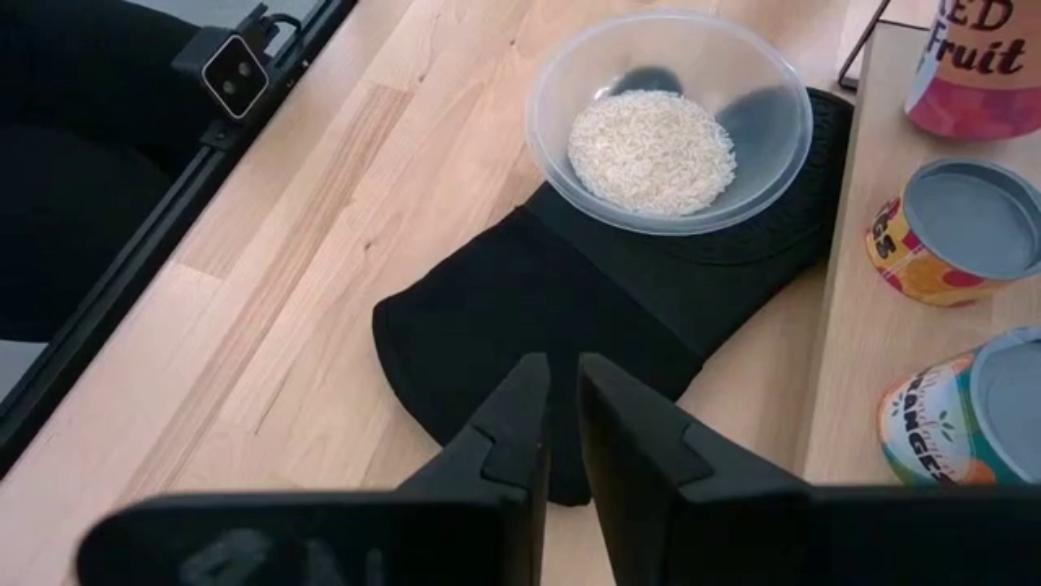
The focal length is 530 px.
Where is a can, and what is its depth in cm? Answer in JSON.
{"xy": [955, 230], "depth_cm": 24.2}
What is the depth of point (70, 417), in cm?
30.6
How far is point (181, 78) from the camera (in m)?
0.344
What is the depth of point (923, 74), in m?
0.279
